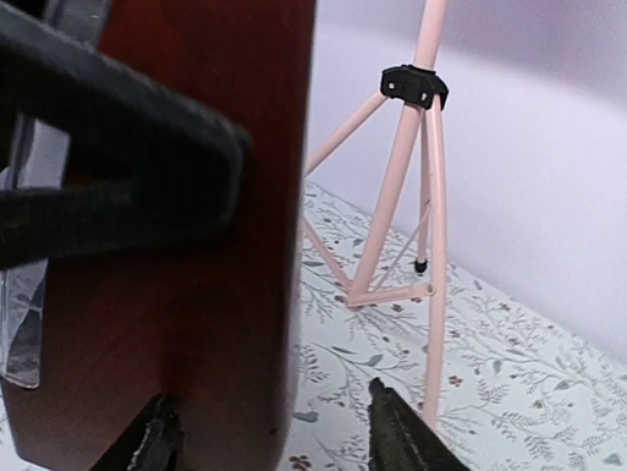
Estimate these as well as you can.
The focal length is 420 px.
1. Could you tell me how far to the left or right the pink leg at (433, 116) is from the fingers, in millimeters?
I'd say 131 mm right.
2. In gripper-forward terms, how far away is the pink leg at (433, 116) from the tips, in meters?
The pink leg at (433, 116) is 0.246 m ahead.
